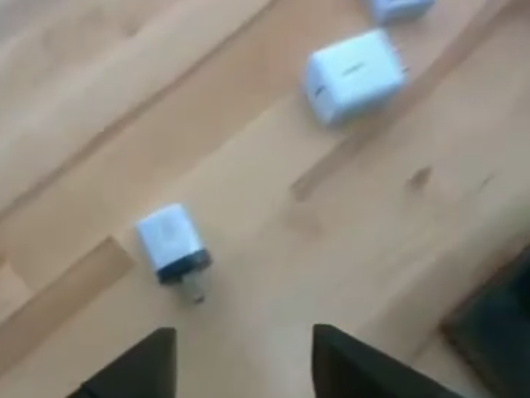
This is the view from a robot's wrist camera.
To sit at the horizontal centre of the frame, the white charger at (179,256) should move right.
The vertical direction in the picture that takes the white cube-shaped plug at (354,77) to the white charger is down.
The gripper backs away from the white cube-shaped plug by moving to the left.
